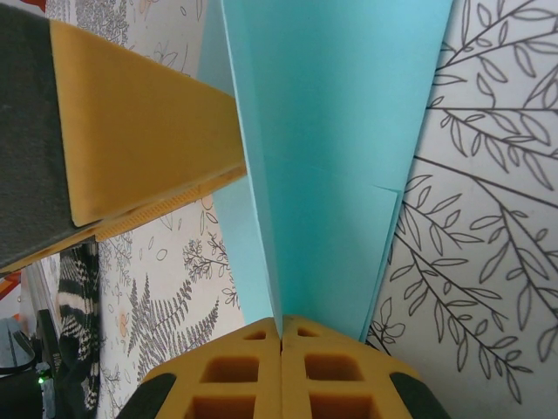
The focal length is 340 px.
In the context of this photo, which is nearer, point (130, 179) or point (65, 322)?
point (130, 179)

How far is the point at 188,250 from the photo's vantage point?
146mm

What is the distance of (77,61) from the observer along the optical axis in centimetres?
5.8

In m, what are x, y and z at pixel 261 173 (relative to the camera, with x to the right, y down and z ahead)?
(-0.006, -0.011, 0.105)

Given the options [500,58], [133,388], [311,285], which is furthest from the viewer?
[133,388]

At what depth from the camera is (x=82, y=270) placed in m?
0.23

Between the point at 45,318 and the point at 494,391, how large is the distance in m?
0.45

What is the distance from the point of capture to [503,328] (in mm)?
61

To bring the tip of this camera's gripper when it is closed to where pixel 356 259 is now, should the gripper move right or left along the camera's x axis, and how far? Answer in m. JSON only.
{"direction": "right", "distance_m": 0.018}

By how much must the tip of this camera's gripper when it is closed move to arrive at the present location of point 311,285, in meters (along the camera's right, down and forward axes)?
(0.008, -0.013, 0.001)

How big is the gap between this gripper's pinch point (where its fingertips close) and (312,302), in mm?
12

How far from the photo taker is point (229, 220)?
0.12 metres

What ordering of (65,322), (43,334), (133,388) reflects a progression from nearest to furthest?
(133,388) < (65,322) < (43,334)

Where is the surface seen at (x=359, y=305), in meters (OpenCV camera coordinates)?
(0.019, 0.024, 0.084)

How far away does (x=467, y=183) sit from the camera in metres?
0.07

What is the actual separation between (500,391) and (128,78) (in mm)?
89

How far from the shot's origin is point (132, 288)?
19.5 centimetres

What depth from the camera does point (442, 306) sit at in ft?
0.23

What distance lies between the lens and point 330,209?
9.0 centimetres

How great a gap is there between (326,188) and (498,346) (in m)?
0.05

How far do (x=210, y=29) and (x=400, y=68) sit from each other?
0.287 ft

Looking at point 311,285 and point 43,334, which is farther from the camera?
point 43,334

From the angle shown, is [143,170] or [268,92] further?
[268,92]

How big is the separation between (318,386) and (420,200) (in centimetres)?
4.2

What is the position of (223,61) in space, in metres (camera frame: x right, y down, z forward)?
(-0.021, -0.054, 0.125)

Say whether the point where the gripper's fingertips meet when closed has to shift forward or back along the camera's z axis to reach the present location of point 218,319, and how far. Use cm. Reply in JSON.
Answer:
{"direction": "forward", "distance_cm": 3.7}
